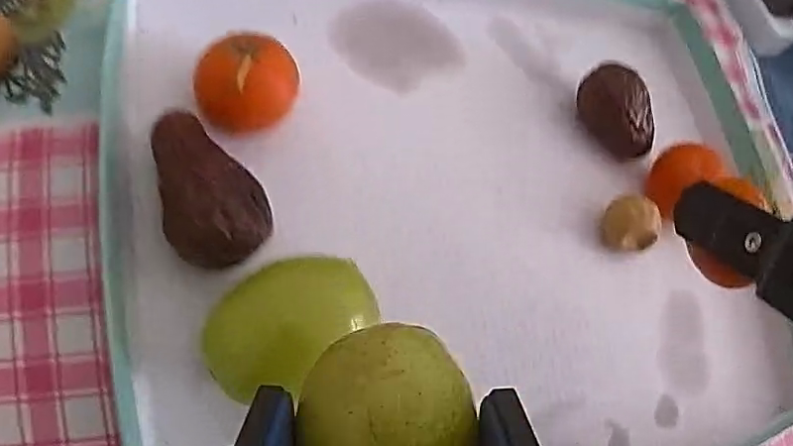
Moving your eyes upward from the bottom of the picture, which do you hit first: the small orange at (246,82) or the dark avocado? the dark avocado
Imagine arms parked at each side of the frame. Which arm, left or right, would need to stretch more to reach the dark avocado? right
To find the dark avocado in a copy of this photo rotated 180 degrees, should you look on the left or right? right
